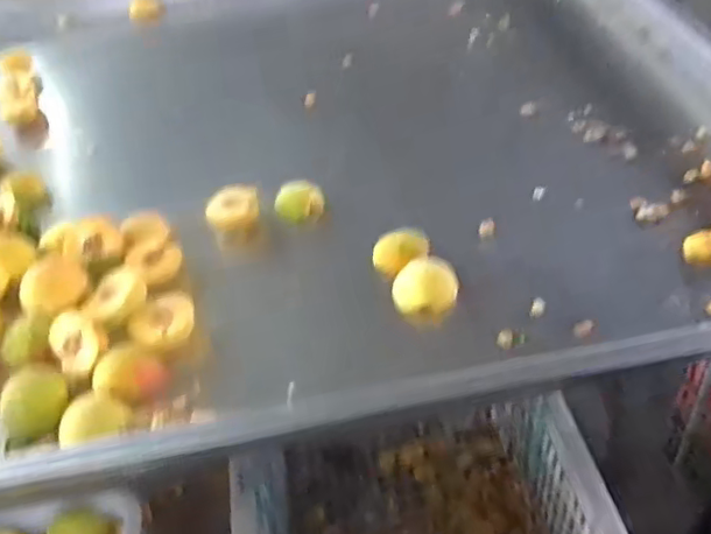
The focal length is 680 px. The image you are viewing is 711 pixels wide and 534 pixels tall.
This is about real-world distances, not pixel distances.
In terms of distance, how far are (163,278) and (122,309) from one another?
60 millimetres

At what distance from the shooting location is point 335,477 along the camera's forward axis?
95.6 centimetres

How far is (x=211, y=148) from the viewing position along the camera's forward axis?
4.590 ft

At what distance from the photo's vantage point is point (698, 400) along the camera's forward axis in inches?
32.58

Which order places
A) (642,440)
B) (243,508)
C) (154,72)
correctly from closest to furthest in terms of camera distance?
(243,508) < (642,440) < (154,72)

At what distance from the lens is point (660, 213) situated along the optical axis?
0.71 metres

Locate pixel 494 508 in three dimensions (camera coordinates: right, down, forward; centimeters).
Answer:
(18.4, 32.0, 89.3)

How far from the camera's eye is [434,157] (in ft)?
3.01

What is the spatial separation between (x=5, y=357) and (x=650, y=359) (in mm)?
590

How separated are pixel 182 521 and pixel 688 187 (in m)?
0.81

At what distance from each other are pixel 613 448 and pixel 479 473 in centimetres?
21.5

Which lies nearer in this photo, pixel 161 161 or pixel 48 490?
pixel 48 490

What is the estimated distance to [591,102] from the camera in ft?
2.85

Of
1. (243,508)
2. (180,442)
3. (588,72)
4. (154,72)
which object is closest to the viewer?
(180,442)

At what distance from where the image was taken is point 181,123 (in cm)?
138.0

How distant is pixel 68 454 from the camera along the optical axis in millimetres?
568

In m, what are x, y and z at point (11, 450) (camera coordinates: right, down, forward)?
(-0.300, 0.160, 0.588)

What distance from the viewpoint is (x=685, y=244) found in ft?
2.21

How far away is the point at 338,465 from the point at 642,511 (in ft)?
1.34

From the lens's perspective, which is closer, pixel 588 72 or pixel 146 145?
pixel 588 72

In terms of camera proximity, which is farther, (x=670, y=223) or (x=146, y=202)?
(x=146, y=202)

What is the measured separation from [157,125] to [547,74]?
80.7 cm

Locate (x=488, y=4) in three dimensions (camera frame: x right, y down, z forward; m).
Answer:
(0.214, -0.422, 1.084)
